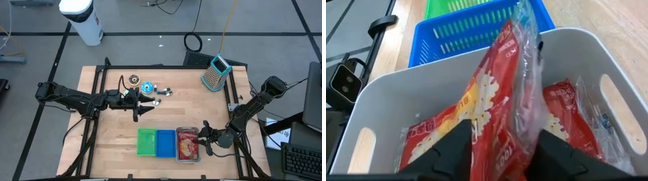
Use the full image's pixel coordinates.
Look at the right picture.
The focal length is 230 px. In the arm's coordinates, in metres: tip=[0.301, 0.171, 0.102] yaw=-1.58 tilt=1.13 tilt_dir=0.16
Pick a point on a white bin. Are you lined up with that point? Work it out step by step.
White bin: pixel (639, 116)
Going straight down, the gripper lands at: (494, 128)
Gap right in the picture ≈ 0.073 m
Gap up in the picture ≈ 0.013 m
Picture right, in the arm's axes = (cos(yaw), sin(yaw)) = (cos(-1.58), sin(-1.58)) = (-0.009, -1.000)
Picture up, in the arm's axes = (-sin(yaw), cos(yaw)) = (1.000, -0.009)
Move = gap right × picture right + gap up × picture up = 0.073 × (-0.009, -1.000) + 0.013 × (1.000, -0.009) = (0.012, -0.073) m
Target = tip + move = (0.301, 0.171) + (0.012, -0.073) = (0.313, 0.098) m
Length of the move = √(0.012² + (-0.073)²) = 0.074 m
Lined up (within 0.02 m)? 0.074 ≥ 0.02, so no
